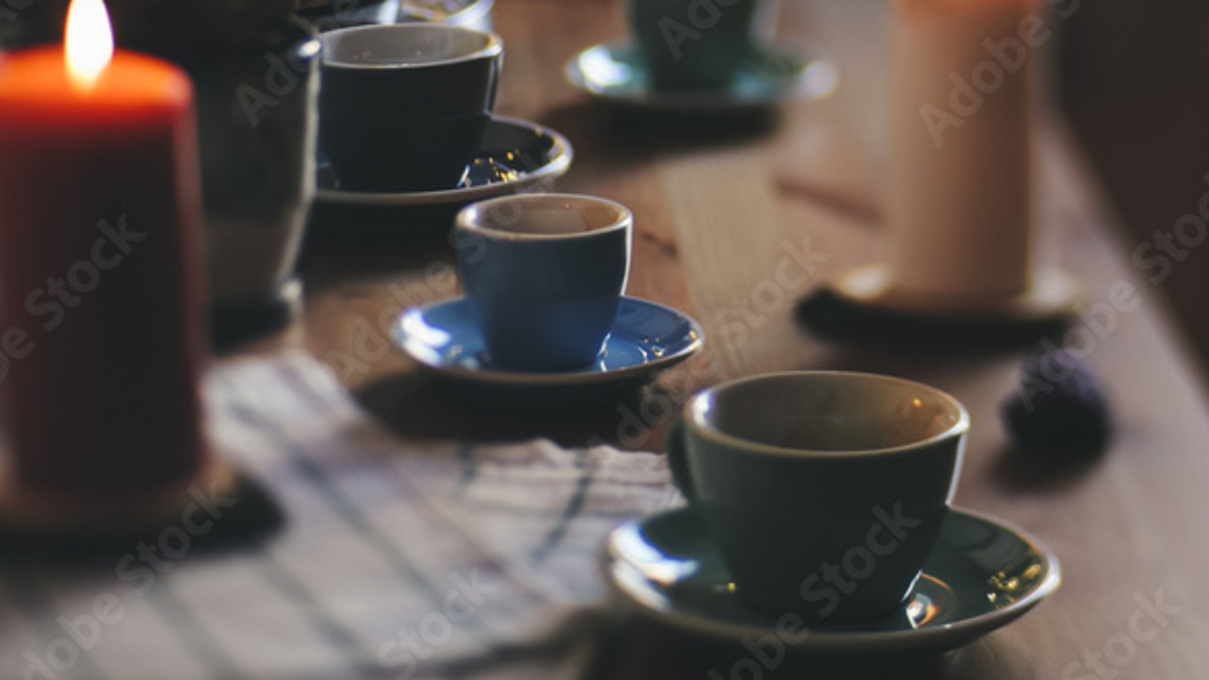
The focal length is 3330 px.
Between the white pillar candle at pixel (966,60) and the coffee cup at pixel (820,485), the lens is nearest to the coffee cup.
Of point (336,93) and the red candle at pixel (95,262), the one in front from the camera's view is the red candle at pixel (95,262).
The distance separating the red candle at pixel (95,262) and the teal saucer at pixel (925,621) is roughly 34.4 centimeters.
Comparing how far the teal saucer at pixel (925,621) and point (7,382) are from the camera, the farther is the teal saucer at pixel (925,621).
